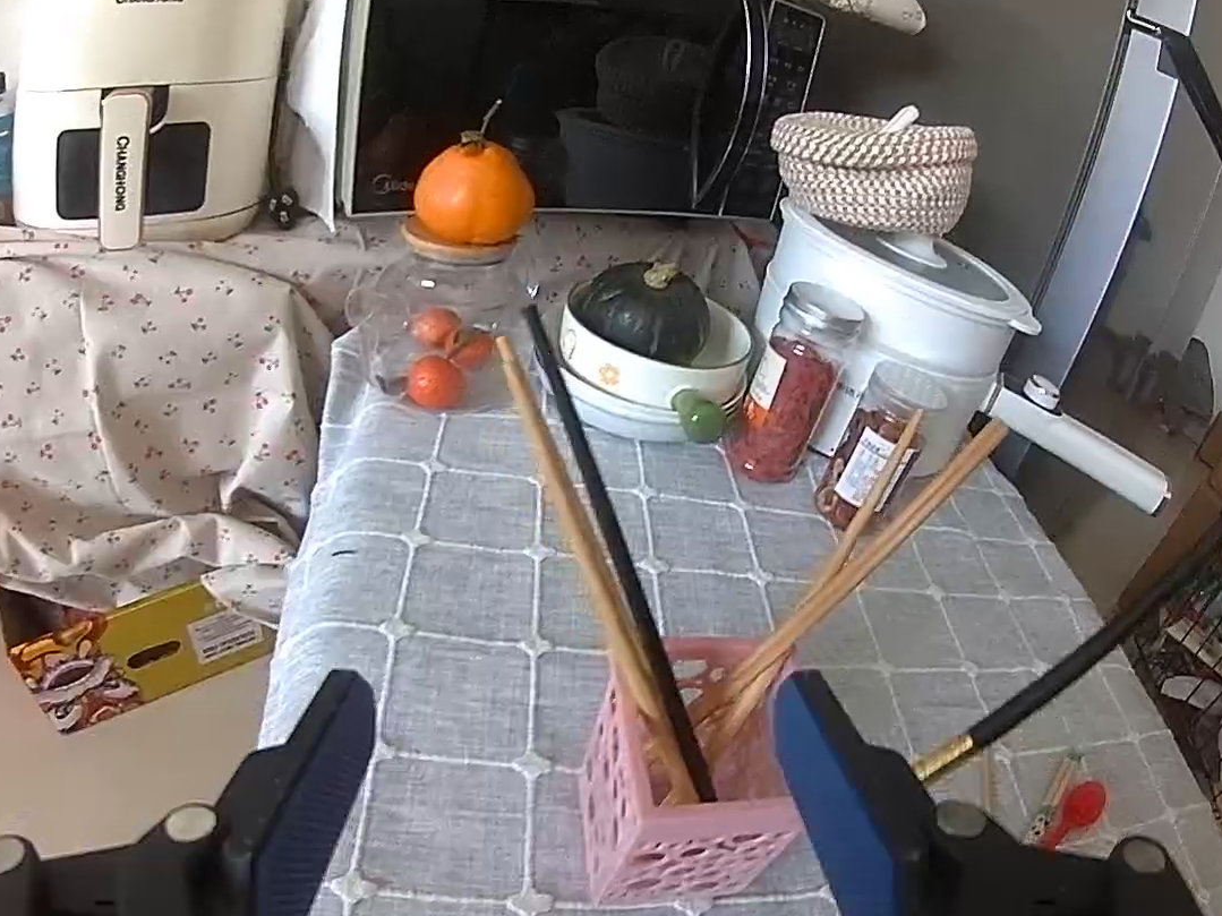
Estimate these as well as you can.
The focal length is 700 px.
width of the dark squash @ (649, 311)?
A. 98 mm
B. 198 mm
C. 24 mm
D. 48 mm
A

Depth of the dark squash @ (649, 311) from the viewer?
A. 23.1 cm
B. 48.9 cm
B

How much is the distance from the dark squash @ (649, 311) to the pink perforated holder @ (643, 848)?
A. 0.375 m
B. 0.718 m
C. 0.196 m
A

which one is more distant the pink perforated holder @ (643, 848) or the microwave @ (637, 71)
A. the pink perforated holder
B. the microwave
B

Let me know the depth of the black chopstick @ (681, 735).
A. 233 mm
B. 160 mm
A

